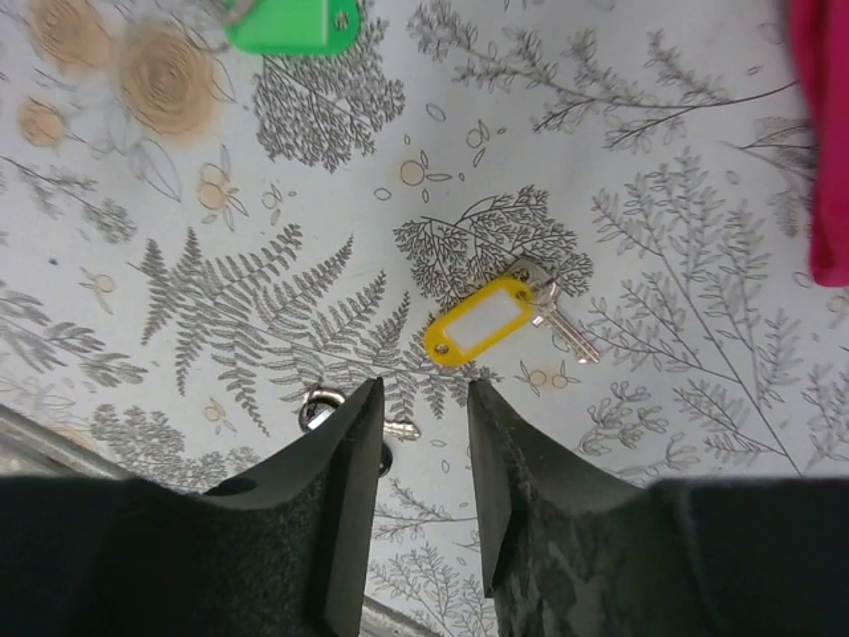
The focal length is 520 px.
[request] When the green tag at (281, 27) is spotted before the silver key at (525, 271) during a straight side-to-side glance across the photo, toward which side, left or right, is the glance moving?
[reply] Right.
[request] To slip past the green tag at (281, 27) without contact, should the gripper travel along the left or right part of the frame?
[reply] Right.
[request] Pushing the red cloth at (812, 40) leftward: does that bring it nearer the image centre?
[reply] Yes.
